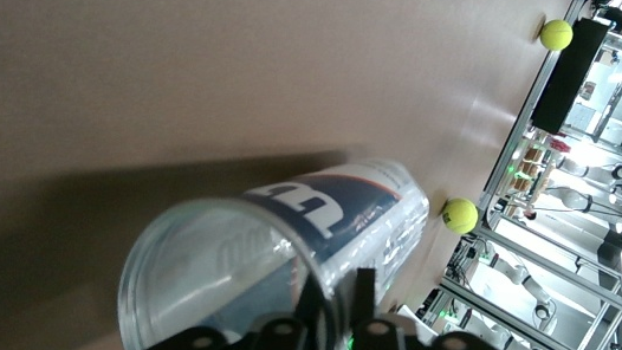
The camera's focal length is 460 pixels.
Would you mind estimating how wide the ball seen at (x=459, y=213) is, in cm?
6.4 cm
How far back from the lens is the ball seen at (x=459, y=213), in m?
0.860 m
